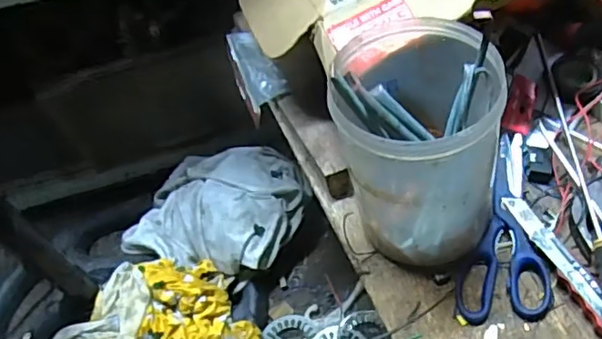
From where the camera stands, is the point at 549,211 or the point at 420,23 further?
the point at 549,211

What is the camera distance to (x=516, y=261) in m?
0.50

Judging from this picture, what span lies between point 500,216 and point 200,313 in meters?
0.47

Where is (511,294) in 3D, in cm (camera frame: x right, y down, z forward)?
(19.0, 11.3, 49.0)

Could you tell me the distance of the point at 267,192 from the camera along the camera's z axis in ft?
2.98

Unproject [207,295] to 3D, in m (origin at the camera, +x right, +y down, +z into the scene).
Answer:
(-0.125, 0.179, 0.841)

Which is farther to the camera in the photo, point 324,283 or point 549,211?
point 324,283

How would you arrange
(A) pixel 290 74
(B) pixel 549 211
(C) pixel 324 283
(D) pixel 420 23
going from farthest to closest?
(C) pixel 324 283 > (A) pixel 290 74 > (B) pixel 549 211 > (D) pixel 420 23

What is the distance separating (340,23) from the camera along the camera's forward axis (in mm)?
539

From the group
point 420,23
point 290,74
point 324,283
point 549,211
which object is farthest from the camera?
point 324,283

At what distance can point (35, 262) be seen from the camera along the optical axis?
0.75 m

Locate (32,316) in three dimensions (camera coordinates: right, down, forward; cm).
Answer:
(-38.7, 22.4, 94.6)

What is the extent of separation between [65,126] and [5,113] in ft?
0.36

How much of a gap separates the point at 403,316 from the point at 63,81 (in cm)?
61.5

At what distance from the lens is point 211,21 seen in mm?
986

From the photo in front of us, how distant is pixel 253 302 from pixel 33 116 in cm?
38.9

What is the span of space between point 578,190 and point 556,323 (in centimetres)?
13.1

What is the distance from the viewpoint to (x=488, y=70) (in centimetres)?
42.6

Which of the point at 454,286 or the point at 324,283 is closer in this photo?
the point at 454,286

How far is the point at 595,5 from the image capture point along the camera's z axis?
0.62 meters

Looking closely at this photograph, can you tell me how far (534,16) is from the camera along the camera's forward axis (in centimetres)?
64.5

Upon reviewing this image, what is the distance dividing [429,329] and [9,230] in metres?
0.49

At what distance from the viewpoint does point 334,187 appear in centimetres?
59.3
